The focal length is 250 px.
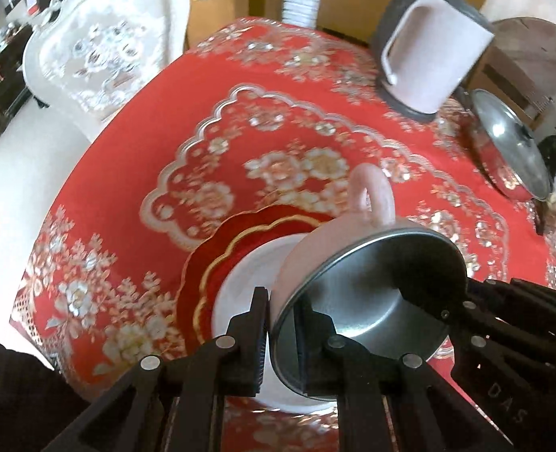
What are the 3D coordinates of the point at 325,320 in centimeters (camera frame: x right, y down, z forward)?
(1.9, 3.8, 9.3)

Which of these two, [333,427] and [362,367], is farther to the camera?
[333,427]

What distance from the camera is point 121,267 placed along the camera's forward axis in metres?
0.254

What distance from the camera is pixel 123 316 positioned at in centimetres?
23.5

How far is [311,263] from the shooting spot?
89mm

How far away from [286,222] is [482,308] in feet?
0.522

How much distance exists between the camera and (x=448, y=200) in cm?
32.2

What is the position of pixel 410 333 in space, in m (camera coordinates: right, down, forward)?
(0.077, 0.063, 0.120)

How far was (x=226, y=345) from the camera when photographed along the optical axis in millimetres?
77

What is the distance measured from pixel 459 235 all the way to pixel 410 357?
336 millimetres

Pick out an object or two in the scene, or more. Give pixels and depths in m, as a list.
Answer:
- pink bowl (366, 283): 0.130 m
- red plate (208, 271): 0.189 m

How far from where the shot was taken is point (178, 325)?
198 mm

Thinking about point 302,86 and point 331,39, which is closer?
point 302,86

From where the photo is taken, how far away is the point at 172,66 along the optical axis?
1.248ft

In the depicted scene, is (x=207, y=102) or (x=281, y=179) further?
(x=207, y=102)

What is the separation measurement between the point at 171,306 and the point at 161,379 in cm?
20.6

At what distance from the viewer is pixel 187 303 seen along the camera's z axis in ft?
0.667

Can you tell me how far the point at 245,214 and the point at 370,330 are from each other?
15.5 cm
